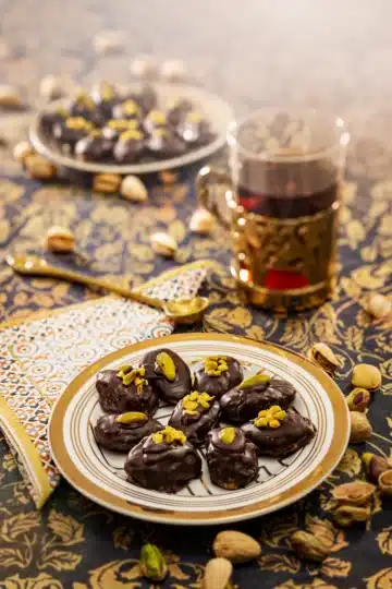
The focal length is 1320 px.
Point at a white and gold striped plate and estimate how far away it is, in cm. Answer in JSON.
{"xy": [201, 491], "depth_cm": 62.9}
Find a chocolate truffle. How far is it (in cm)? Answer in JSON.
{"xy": [255, 397], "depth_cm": 66.0}
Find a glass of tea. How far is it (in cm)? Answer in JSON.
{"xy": [282, 204], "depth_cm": 76.9}
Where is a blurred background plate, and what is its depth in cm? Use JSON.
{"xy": [164, 94], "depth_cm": 106.5}
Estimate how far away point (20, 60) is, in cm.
124.0
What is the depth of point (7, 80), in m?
1.182
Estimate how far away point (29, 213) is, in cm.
93.7
